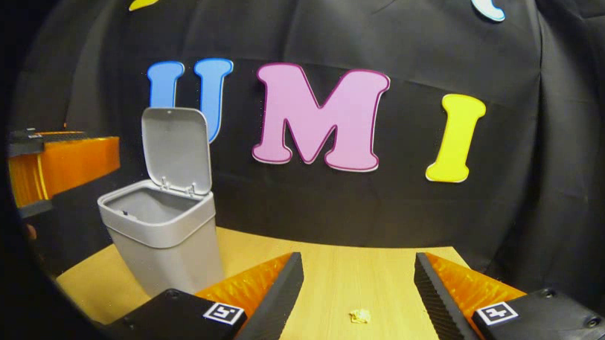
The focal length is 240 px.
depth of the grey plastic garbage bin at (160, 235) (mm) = 344
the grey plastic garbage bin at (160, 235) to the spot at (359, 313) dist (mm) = 461
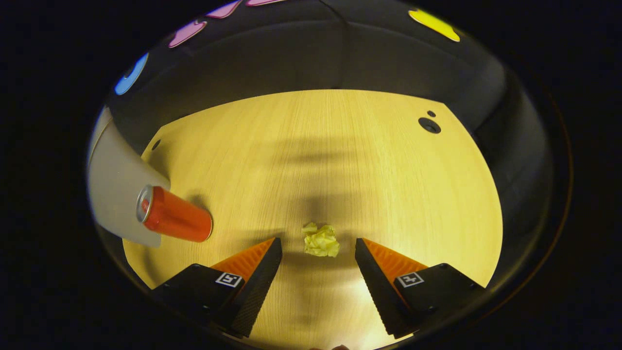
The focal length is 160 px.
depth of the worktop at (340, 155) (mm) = 238
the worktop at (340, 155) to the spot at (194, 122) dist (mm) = 443
